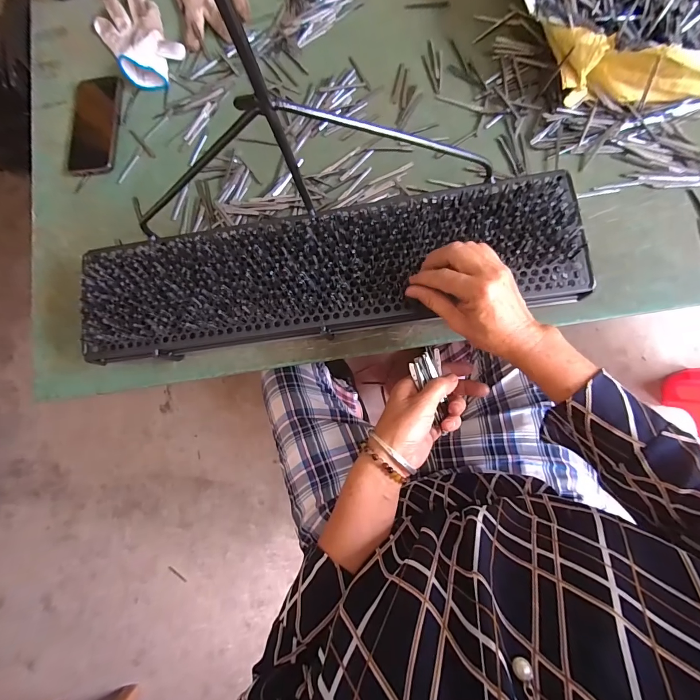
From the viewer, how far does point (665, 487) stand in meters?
0.28

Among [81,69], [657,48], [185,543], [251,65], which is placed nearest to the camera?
[251,65]

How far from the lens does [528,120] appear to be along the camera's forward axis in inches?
18.92

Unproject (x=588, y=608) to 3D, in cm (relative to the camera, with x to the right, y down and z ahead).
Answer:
(14.5, 15.7, 21.3)

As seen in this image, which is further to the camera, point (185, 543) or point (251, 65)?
point (185, 543)

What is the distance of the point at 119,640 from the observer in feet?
3.62

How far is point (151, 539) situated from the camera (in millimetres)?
1113

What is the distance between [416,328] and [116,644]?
1.41 metres

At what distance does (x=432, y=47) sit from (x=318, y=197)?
28.3 centimetres

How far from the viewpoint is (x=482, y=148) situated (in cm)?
48.2

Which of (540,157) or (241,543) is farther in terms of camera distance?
(241,543)

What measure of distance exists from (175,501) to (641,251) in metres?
1.30

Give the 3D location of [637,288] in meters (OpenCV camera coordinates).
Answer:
(0.360, -0.077, 0.440)

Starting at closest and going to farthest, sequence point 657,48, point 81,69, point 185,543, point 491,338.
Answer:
point 491,338, point 657,48, point 81,69, point 185,543

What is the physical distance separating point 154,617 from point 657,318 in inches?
67.95

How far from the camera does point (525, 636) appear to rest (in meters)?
0.21

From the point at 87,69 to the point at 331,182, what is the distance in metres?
0.48

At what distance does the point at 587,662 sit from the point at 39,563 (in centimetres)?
158.7

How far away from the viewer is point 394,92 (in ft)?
1.69

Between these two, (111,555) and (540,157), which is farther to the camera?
(111,555)

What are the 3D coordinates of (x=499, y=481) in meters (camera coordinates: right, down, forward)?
(0.173, 0.153, 0.407)

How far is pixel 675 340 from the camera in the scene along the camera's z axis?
38.40 inches

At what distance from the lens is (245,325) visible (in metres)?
0.42
